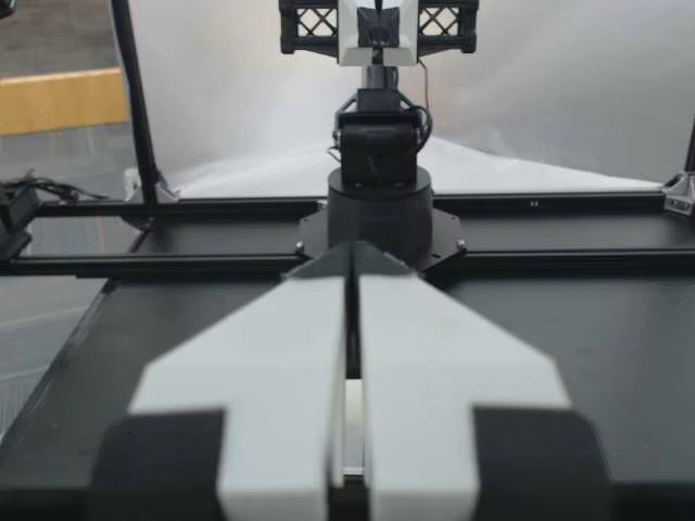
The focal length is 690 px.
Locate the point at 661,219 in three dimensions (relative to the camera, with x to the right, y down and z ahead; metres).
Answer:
(0.433, -0.070, 0.942)

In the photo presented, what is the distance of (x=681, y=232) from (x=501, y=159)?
0.35 meters

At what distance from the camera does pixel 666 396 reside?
60.0 centimetres

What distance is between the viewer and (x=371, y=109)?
585 mm

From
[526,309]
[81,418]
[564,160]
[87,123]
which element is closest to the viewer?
[81,418]

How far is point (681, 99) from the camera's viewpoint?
1.01 m

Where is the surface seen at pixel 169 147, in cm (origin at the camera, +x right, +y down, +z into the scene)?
(-26.9, -19.1, 106.7)

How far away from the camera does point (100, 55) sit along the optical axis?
2806mm

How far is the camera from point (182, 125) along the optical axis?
1.06 meters

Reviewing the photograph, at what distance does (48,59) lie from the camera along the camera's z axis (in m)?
2.77

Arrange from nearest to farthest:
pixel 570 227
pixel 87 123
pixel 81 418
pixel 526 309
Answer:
pixel 81 418 < pixel 526 309 < pixel 570 227 < pixel 87 123

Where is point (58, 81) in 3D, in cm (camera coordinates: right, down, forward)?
(-110.5, -73.1, 266.8)

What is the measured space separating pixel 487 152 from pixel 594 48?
236 mm

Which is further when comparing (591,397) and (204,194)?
(204,194)

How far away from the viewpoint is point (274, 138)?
3.679 ft

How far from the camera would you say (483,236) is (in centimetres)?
90.6

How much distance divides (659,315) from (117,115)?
2.50 metres

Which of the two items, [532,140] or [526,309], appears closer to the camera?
[526,309]

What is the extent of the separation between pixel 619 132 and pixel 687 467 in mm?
677

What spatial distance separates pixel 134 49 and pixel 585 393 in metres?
0.75

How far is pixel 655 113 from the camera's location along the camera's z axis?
1.03 m

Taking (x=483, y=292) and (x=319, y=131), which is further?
(x=319, y=131)

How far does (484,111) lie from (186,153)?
493mm
